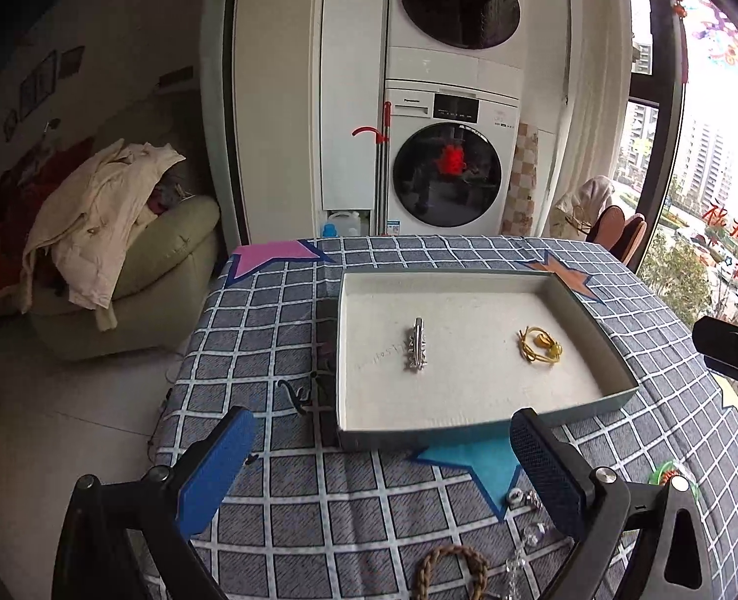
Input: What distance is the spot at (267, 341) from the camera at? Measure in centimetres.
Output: Somewhere near 31.4 centimetres.
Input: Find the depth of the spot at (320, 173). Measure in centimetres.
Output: Close to 126.6 centimetres.
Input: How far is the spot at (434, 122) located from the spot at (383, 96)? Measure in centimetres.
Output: Best guess: 23.8 centimetres.
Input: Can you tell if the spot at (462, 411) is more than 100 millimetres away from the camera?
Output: yes
